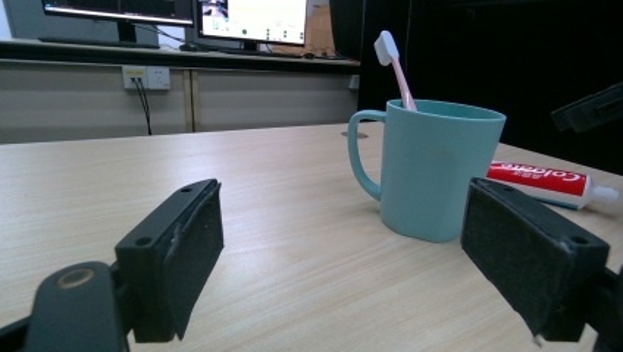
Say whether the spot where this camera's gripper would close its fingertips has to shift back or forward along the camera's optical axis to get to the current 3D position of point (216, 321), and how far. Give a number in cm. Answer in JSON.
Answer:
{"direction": "forward", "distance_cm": 5.2}

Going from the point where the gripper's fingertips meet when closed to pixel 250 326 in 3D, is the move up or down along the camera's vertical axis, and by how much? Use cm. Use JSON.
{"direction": "down", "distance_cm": 7.1}

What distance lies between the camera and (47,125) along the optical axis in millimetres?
1132

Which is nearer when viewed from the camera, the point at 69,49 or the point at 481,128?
the point at 481,128

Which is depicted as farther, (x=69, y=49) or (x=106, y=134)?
(x=106, y=134)

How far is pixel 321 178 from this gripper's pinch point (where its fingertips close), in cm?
25.1

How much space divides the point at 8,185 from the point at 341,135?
1.416 ft

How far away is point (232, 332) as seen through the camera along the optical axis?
0.160m

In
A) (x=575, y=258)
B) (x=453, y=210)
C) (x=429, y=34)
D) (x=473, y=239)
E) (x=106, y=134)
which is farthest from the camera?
(x=429, y=34)

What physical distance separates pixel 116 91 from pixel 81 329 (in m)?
1.413

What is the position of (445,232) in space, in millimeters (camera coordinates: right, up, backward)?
(105, -44, -249)

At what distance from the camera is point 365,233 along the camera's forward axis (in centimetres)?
25.8

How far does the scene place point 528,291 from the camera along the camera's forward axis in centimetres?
7.2

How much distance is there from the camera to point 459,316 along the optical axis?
0.181 metres

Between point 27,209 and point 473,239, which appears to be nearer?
point 473,239

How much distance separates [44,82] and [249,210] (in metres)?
1.237

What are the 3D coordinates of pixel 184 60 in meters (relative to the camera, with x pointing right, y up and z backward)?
(-0.465, 0.423, -1.160)

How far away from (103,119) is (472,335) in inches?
55.54

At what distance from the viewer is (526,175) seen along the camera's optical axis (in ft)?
1.130

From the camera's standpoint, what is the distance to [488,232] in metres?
0.088

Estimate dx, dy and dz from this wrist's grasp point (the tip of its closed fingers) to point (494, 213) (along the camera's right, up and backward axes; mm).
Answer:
(39, -2, 28)

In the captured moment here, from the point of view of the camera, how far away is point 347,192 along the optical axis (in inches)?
13.07

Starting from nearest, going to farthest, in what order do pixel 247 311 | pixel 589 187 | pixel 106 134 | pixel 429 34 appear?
1. pixel 247 311
2. pixel 589 187
3. pixel 106 134
4. pixel 429 34

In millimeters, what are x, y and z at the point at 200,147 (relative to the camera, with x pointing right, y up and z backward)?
(-153, 40, -439)

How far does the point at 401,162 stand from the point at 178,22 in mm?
1666

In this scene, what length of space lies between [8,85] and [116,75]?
0.314 metres

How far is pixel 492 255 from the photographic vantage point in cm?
8.6
